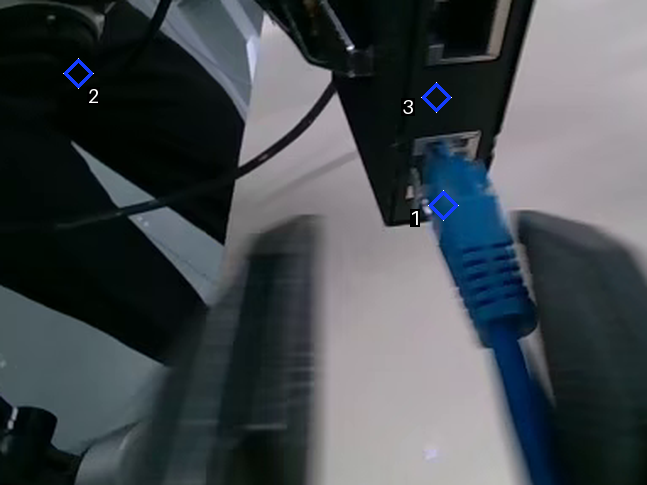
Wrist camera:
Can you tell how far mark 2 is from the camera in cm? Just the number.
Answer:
30.2
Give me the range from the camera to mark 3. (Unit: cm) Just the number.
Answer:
10.2
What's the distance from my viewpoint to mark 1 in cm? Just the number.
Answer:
9.4
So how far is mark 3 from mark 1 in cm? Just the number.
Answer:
1.9
